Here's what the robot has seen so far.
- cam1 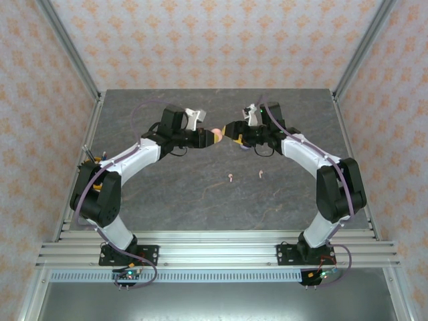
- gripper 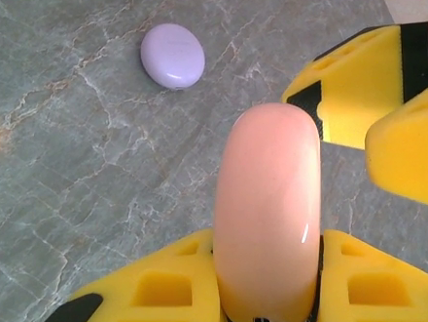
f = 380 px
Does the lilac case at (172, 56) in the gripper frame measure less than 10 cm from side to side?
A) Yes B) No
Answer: A
